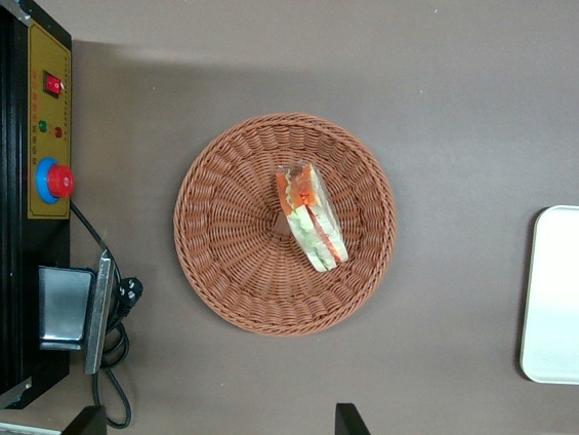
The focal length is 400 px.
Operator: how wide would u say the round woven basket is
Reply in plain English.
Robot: Side to side, the width of the round woven basket is about 11.5 inches.
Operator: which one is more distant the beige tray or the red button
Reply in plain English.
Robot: Of the two, the beige tray and the red button, the farther is the beige tray.
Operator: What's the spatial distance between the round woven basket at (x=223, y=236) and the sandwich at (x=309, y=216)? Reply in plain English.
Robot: The distance of the round woven basket from the sandwich is about 5.9 inches.
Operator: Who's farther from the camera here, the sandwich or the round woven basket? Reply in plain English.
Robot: Of the sandwich and the round woven basket, the more distant from the viewpoint is the round woven basket.
